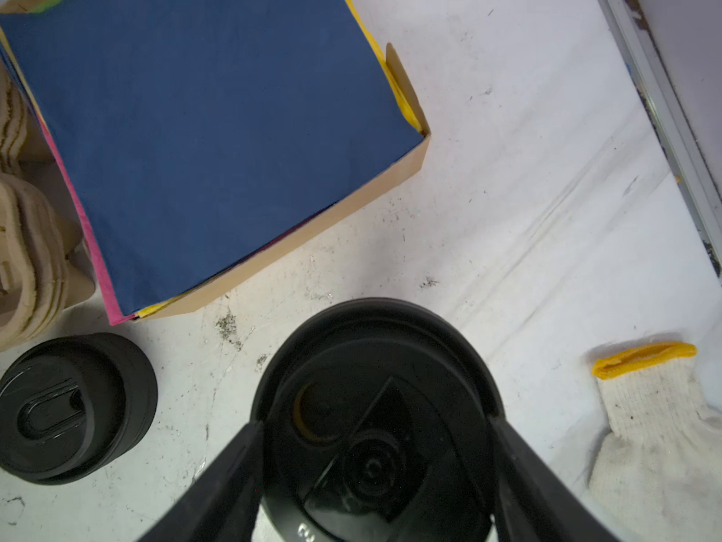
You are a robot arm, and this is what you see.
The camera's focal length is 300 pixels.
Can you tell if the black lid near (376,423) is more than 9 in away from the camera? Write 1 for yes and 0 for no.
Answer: 0
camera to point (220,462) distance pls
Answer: Close to 3.1 in.
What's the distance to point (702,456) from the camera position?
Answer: The depth is 7.8 in.
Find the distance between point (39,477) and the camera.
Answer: Roughly 7.9 in.
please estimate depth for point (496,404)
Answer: Roughly 3.8 in.
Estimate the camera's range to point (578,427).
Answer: Depth: 8.5 in.
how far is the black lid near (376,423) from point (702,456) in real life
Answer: That's roughly 10.4 in.
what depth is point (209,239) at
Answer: It's roughly 7.3 in from the lens.
